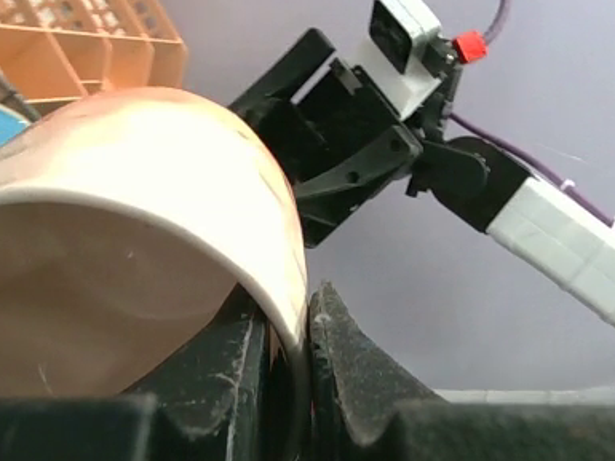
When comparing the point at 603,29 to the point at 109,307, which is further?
the point at 603,29

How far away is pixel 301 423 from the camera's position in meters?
0.113

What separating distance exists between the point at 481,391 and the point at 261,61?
517 millimetres

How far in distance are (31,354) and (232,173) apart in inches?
2.78

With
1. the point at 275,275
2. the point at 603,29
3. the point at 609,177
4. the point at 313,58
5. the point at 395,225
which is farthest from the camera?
the point at 395,225

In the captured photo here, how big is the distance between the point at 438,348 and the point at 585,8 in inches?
17.60

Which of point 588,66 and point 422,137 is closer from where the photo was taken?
point 422,137

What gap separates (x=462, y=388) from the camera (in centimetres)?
85.1

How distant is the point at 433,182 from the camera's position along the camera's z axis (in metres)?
0.446

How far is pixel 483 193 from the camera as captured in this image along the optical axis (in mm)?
450

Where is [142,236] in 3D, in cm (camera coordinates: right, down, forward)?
(-4.5, 0.2, 17.0)

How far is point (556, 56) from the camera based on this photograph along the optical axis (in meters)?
0.670

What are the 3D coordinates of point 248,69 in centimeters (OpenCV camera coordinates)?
(-7.2, -19.7, 76.0)

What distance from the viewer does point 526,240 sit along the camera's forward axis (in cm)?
45.4

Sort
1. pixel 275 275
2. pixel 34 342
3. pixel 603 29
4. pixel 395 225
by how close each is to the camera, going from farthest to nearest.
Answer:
pixel 395 225 > pixel 603 29 > pixel 34 342 > pixel 275 275

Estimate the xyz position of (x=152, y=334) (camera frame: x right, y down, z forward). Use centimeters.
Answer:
(-4.3, 2.9, 17.3)

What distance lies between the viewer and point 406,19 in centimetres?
37.1

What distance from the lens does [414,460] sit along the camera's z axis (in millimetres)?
33

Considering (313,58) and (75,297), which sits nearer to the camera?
(75,297)

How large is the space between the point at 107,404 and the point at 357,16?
2.397 ft

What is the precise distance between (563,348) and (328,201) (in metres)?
0.539

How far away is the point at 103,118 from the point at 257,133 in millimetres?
299

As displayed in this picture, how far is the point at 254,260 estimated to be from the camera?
0.108 meters
